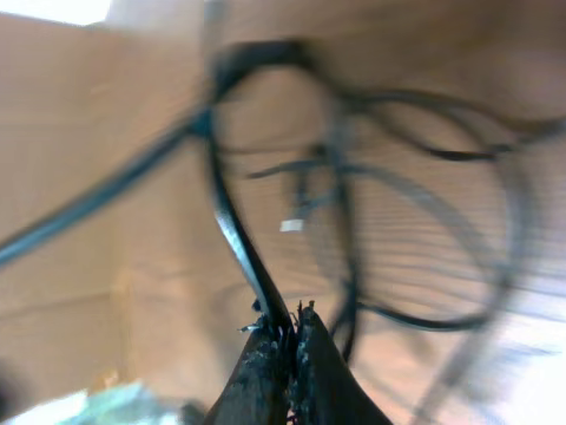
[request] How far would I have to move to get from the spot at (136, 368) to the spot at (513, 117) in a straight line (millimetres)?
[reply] 829 millimetres.
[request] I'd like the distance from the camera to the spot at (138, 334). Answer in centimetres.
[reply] 75.6 centimetres.
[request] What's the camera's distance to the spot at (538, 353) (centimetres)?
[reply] 18.5 centimetres.
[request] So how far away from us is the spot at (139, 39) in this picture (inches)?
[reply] 24.2 inches.
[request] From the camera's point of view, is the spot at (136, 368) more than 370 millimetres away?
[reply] Yes.
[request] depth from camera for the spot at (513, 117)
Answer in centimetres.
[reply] 18.5 centimetres.
